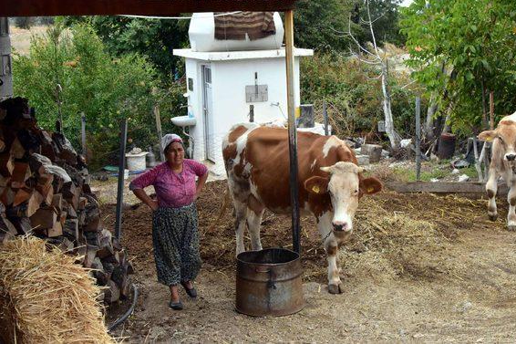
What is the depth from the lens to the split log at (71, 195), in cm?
721.5
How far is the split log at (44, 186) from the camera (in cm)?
674.2
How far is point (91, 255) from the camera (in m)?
7.363
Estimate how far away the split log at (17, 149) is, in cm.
678.5
